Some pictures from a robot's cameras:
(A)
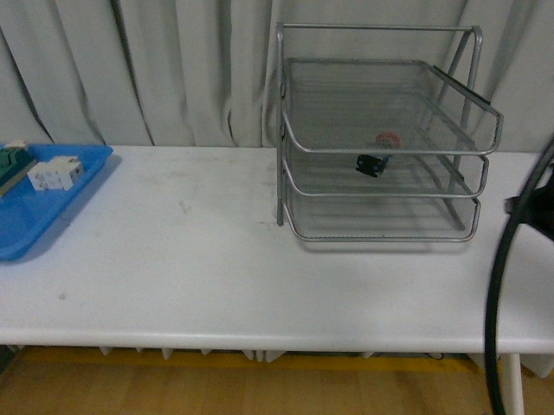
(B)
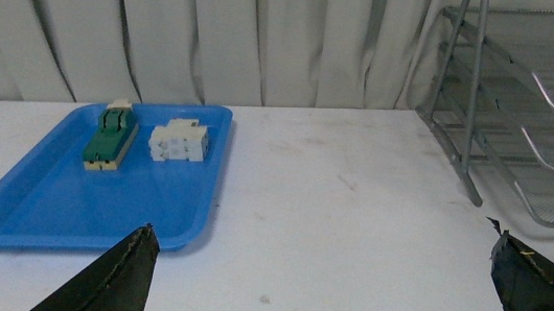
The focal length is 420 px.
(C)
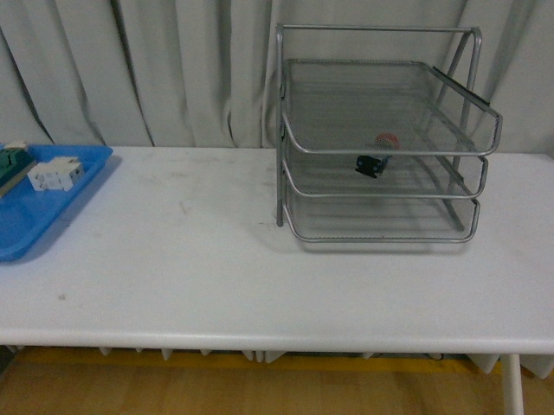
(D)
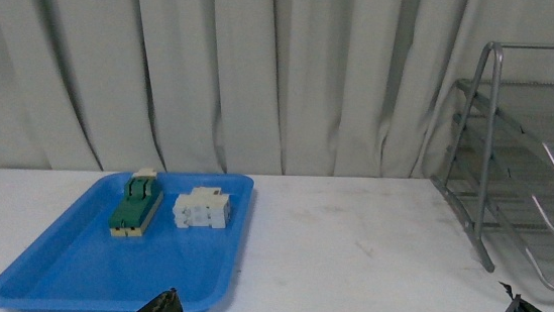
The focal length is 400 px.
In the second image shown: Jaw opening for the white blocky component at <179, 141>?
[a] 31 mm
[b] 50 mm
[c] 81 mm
[c]

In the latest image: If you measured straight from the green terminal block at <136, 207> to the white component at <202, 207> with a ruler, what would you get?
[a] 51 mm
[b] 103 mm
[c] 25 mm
[b]

